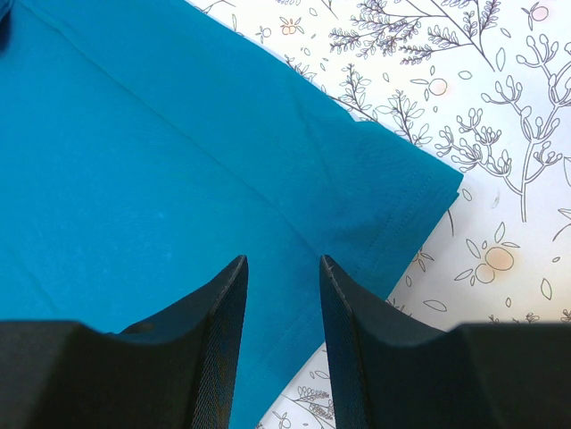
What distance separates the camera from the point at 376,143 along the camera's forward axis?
0.18m

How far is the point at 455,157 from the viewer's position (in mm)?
181

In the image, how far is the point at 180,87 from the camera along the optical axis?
0.753 feet

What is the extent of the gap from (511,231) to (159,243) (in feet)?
0.69

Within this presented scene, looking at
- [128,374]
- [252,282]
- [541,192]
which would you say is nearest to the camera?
[128,374]

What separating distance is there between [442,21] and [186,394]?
0.21m

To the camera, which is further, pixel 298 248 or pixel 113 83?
pixel 113 83

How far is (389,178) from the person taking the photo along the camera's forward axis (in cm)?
18.0

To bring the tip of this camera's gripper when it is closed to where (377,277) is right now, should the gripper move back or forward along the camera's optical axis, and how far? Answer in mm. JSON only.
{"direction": "forward", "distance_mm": 31}

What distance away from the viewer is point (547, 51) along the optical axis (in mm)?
168

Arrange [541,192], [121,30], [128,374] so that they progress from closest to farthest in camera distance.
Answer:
[128,374] → [541,192] → [121,30]

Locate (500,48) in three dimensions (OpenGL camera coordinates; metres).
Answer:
(0.108, 0.085, -0.174)

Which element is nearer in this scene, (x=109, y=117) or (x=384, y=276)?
(x=384, y=276)

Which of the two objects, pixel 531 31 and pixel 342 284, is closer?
pixel 342 284

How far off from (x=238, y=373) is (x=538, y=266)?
176mm

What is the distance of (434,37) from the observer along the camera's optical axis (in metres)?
0.18

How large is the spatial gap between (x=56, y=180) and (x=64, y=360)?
291 mm

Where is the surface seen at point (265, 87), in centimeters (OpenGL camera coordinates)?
(-1.2, 7.5, -20.1)

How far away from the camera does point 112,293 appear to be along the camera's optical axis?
0.25 meters

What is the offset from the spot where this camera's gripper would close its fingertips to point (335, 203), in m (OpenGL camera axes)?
(0.028, 0.027, -0.040)

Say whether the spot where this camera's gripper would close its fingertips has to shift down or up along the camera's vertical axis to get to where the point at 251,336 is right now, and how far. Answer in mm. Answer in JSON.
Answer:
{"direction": "down", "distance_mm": 54}

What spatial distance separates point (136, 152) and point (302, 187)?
0.419 ft

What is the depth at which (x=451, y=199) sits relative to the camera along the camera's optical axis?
171mm

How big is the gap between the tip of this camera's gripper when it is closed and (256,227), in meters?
0.07

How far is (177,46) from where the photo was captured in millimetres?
229

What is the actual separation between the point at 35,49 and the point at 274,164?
0.772ft

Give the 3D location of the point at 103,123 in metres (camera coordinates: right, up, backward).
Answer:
(-0.134, 0.070, -0.257)
